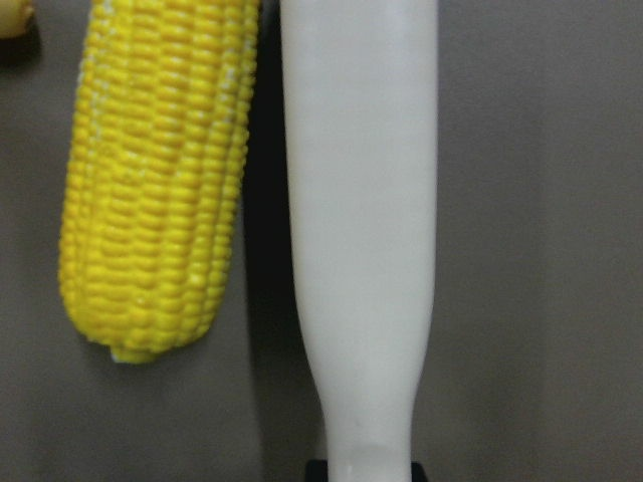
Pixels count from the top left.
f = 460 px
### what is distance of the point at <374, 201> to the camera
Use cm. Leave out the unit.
10.7

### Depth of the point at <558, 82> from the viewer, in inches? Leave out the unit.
7.3

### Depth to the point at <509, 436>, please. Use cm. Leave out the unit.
21.6

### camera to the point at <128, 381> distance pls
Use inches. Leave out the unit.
7.5

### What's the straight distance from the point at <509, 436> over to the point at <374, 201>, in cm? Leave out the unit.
16.7

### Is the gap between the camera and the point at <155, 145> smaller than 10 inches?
Yes

